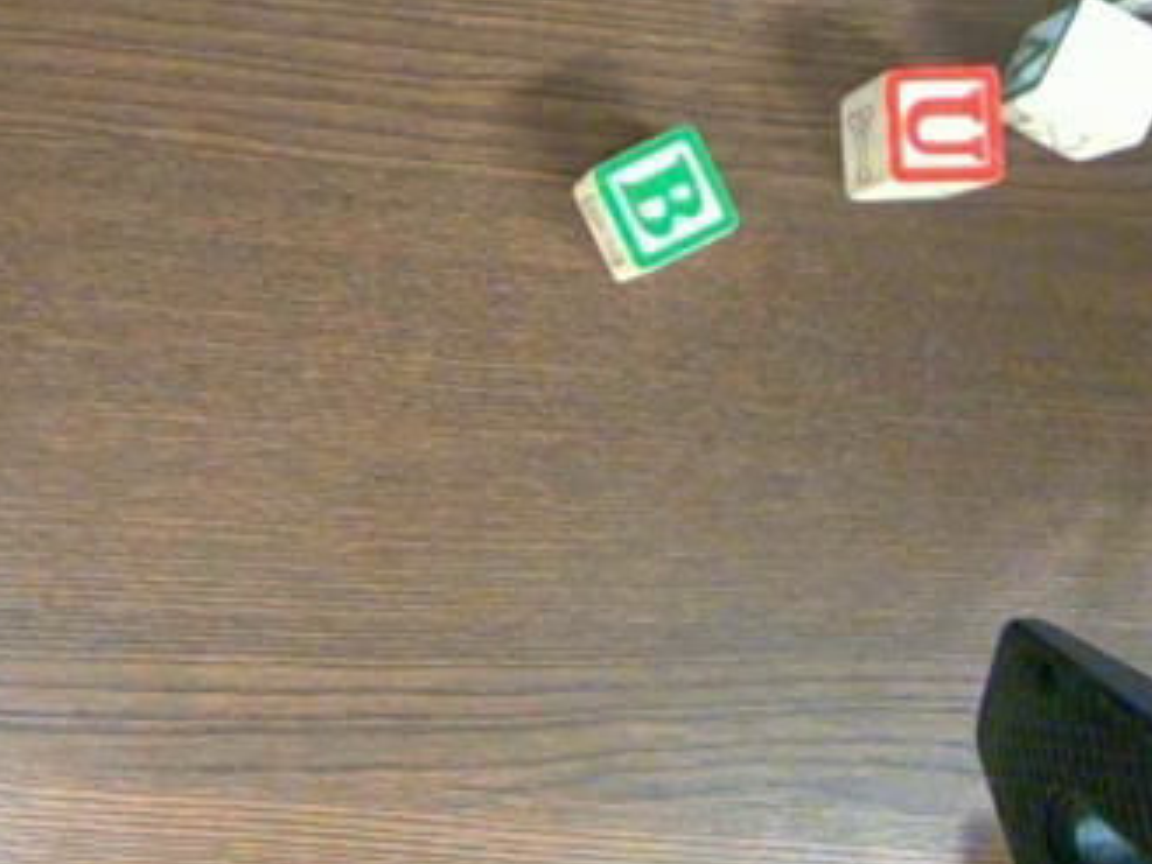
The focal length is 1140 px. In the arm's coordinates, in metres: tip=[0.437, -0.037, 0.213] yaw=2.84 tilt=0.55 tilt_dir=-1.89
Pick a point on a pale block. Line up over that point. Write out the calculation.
Pale block: at (1097, 64)
Where the gripper would land: (419, 488)
Offset right in the picture ~ 0.178 m
Offset up in the picture ~ 0.113 m
Picture right, in the arm's axes = (cos(yaw), sin(yaw)) = (cos(2.84), sin(2.84)) = (-0.955, 0.297)
Picture up, in the arm's axes = (-sin(yaw), cos(yaw)) = (-0.297, -0.955)
Move = offset right * picture right + offset up * picture up = 0.178 * (-0.955, 0.297) + 0.113 * (-0.297, -0.955) = (-0.204, -0.055) m
Goal = tip + move = (0.437, -0.037) + (-0.204, -0.055) = (0.233, -0.092) m
Length of the move = sqrt((-0.204)**2 + (-0.055)**2) = 0.211 m
Lined up before moving (within 0.02 m)? 0.211 >= 0.02, so no
